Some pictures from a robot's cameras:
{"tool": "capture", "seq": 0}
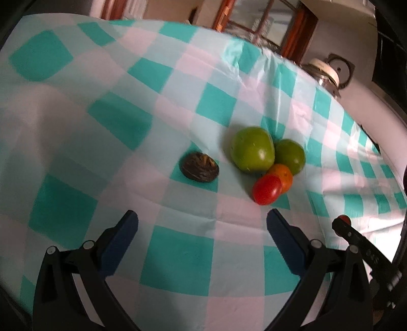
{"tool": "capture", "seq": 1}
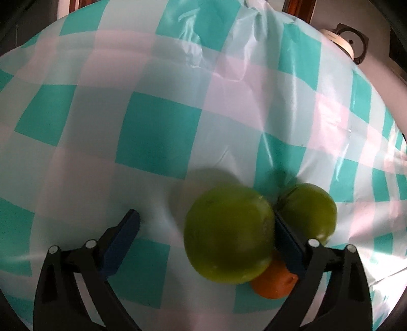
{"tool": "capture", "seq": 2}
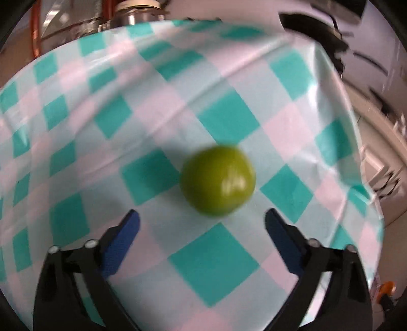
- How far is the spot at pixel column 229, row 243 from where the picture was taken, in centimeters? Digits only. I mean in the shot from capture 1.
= 7.2
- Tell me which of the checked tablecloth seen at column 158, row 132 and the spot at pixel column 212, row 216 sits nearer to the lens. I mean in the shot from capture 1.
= spot at pixel column 212, row 216
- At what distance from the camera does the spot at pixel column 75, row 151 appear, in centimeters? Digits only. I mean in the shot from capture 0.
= 8.8
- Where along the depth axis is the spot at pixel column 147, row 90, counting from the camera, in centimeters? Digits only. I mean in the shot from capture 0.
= 17.5
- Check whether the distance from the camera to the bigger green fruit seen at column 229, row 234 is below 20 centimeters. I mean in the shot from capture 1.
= yes
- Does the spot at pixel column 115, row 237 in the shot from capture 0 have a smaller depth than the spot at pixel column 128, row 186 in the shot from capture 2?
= yes
